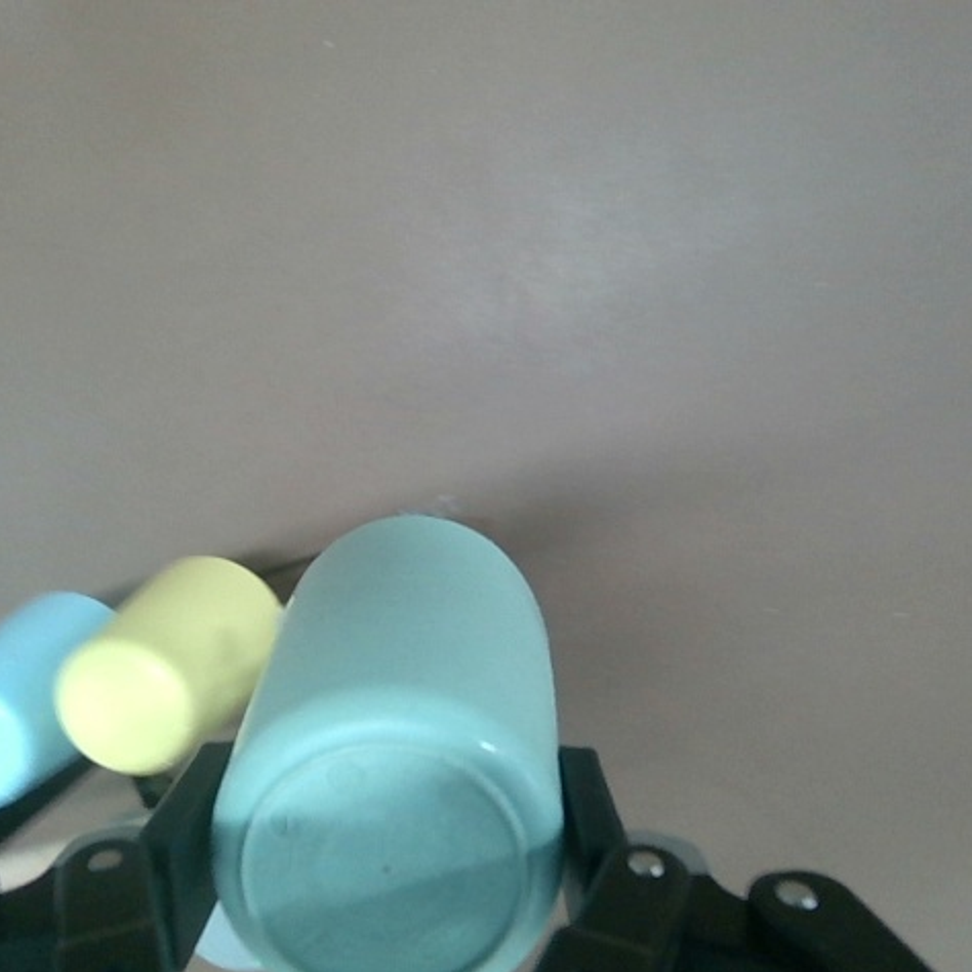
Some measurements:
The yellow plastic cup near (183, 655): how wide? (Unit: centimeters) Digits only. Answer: 6
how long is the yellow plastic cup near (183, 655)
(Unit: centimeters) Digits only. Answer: 11
